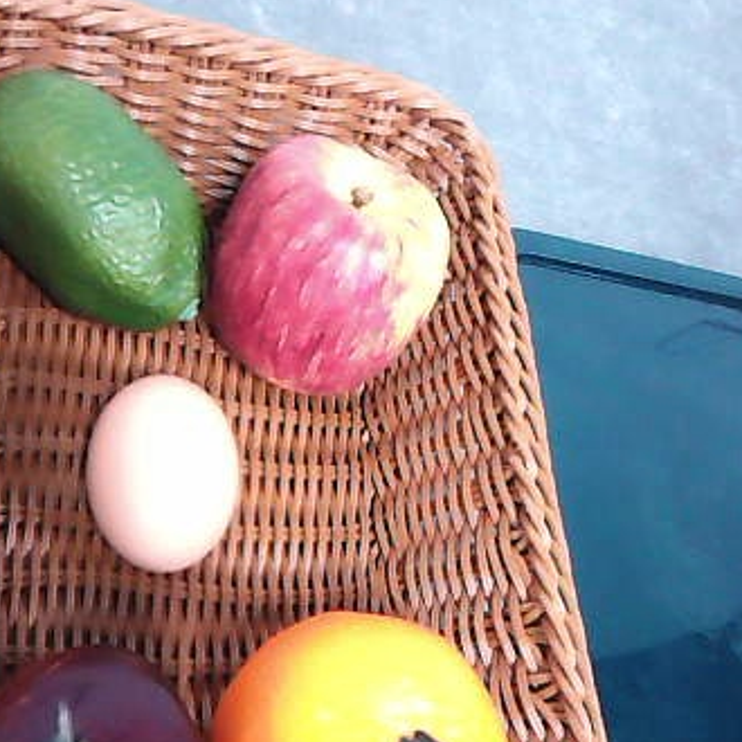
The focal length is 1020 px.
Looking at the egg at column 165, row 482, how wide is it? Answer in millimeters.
43 mm
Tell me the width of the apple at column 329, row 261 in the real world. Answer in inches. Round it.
3 in
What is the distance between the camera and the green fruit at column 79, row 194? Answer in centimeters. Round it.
29 cm
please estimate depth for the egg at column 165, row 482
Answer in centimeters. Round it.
28 cm
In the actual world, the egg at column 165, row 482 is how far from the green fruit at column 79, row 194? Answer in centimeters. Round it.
9 cm
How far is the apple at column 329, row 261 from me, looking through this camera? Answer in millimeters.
291 mm
